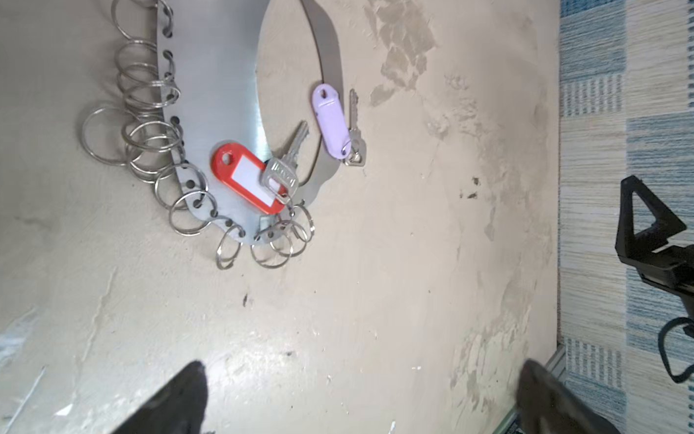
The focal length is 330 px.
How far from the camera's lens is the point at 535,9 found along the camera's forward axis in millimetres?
489

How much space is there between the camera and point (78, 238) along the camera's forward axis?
0.466 ft

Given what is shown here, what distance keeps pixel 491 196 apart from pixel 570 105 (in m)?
0.398

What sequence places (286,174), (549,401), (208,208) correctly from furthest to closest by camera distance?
(286,174), (208,208), (549,401)

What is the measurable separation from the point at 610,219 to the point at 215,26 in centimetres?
71.2

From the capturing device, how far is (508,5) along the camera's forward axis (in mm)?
417

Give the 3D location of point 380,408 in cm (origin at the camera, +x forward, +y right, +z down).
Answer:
(28.0, 2.8, 14.4)

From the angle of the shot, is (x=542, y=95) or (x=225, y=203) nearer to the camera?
(x=225, y=203)

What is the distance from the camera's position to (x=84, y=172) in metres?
0.141

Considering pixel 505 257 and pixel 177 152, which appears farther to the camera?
pixel 505 257

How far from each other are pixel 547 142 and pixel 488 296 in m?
0.311

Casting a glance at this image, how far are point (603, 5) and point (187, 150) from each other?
78.1 centimetres

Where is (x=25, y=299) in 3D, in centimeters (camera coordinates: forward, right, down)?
(13.4, -12.0, 2.8)

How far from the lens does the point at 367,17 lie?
24.0cm

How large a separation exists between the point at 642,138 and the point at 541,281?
30.5 centimetres

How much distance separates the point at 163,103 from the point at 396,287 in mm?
209

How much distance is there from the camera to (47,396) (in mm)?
142

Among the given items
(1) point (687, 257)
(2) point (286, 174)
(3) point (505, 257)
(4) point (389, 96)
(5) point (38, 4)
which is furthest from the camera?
(3) point (505, 257)

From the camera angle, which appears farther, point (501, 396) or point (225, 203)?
point (501, 396)

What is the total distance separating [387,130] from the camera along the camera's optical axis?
0.264 meters

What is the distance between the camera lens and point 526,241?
19.49 inches

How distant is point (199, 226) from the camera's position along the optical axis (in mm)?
173

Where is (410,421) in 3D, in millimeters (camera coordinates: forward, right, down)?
(310, 58, 171)
